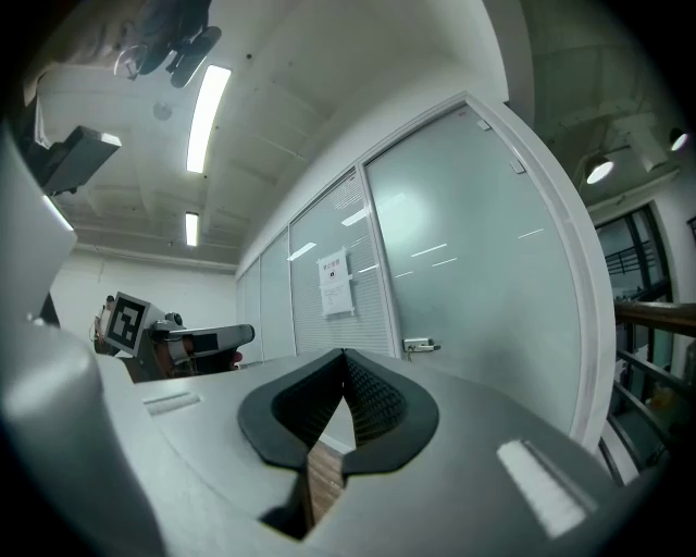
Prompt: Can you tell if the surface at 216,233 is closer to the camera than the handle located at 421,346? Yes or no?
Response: no

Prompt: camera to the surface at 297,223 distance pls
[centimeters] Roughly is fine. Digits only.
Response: 170

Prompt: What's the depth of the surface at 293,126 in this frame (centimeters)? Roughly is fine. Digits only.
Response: 165

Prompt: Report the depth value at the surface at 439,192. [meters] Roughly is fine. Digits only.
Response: 0.74

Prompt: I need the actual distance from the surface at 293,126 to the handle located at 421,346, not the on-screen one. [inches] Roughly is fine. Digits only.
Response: 106

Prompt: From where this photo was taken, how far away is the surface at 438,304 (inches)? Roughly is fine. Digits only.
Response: 28

